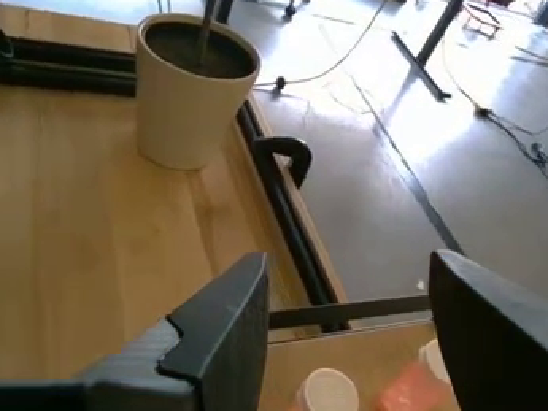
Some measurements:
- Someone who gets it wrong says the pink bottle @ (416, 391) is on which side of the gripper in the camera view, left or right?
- Left
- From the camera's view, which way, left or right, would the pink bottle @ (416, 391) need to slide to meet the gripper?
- Left
